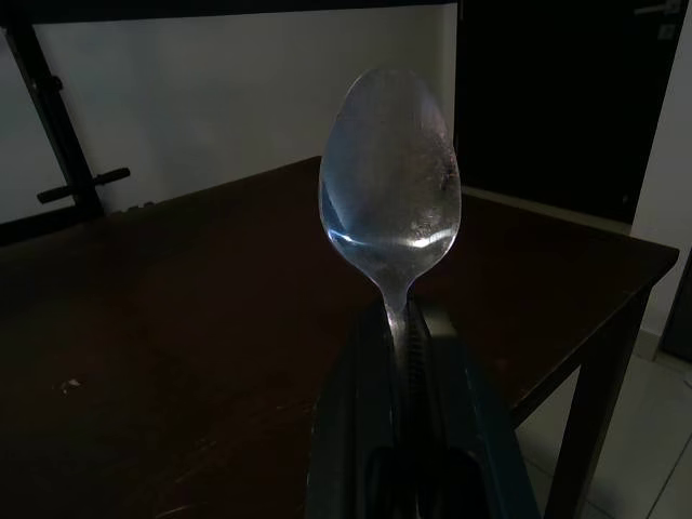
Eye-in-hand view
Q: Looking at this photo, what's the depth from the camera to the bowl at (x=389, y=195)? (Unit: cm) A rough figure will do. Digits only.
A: 12
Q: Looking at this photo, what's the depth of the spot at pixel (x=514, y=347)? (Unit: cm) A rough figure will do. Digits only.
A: 35
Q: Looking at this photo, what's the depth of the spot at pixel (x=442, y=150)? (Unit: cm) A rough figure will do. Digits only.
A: 12
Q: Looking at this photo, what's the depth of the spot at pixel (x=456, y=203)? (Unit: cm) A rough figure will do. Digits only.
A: 12
